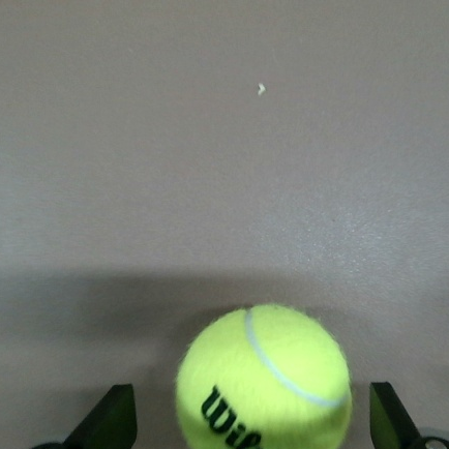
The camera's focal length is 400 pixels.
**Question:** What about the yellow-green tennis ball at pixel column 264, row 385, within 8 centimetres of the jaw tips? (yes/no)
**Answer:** Yes

